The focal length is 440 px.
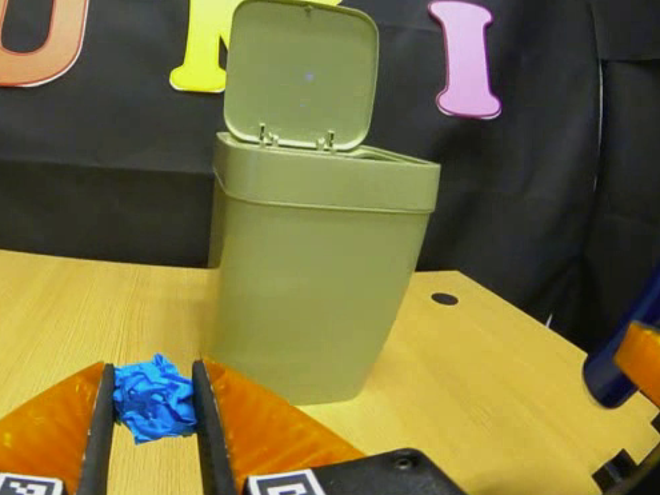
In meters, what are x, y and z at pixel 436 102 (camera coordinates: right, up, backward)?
(0.236, 0.311, -0.809)

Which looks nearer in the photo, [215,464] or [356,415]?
[215,464]

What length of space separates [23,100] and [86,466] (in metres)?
0.754

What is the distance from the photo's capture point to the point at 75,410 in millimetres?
97

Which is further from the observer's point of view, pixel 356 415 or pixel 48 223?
pixel 48 223

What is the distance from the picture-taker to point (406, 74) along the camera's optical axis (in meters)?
0.776

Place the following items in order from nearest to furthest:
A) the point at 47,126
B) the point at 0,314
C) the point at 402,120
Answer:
the point at 0,314 < the point at 47,126 < the point at 402,120

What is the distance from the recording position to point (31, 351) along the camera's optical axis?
36.5cm

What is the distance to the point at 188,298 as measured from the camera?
0.594 metres

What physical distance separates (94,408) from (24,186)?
2.317 ft

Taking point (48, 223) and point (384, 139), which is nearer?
point (48, 223)

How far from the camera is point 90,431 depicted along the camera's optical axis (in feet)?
0.290

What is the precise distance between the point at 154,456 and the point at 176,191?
22.00 inches

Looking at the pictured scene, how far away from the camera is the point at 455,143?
0.853 meters

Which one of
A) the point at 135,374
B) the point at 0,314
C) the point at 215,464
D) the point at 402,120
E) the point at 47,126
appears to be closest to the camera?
the point at 215,464

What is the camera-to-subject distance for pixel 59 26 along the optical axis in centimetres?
54.6

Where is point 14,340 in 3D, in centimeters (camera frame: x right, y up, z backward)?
(-33.3, -13.4, -36.9)

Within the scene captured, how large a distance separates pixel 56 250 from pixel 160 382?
70.1 centimetres

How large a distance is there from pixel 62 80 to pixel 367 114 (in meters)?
0.531

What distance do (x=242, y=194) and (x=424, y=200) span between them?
0.500 ft

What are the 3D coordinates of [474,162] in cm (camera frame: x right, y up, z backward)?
(32.6, 18.9, -88.4)

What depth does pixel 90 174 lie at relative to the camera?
0.649 m

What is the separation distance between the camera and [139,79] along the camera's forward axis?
642 millimetres
